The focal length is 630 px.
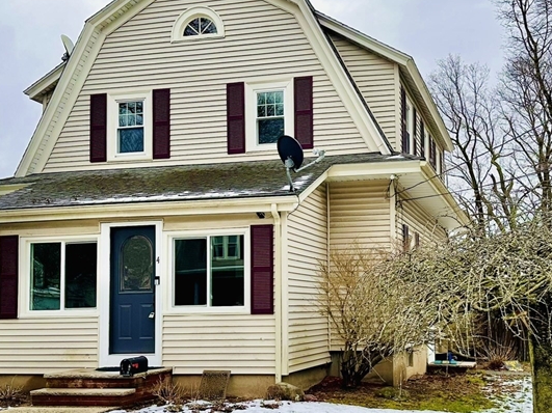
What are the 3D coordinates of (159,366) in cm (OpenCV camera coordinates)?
(-177, 249, 977)

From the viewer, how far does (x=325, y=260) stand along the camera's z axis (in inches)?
440

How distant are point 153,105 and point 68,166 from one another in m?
2.10

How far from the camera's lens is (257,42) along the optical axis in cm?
1222

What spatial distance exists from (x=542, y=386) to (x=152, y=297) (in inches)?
264

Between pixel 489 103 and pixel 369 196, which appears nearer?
pixel 369 196

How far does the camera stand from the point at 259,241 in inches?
377

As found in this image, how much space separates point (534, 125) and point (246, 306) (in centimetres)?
1681

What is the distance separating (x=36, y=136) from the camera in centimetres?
1320

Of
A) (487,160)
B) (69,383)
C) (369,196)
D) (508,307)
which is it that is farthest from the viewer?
(487,160)

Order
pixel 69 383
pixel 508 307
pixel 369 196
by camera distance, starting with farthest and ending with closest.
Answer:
pixel 369 196
pixel 69 383
pixel 508 307

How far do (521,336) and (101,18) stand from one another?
10572mm

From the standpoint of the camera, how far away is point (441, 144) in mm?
17170

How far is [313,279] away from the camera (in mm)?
10557

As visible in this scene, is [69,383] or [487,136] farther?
[487,136]

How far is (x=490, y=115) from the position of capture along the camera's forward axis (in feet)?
84.7

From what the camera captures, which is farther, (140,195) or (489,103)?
(489,103)

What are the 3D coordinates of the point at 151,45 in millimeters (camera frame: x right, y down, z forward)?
(-2370, -3110, 12826)

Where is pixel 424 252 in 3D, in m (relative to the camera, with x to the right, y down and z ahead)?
(1.30, 0.40, 5.34)

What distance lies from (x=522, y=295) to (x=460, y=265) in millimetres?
600

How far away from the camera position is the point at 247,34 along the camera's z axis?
1229 cm

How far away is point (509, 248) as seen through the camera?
177 inches

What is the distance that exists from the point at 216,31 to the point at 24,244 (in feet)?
17.3
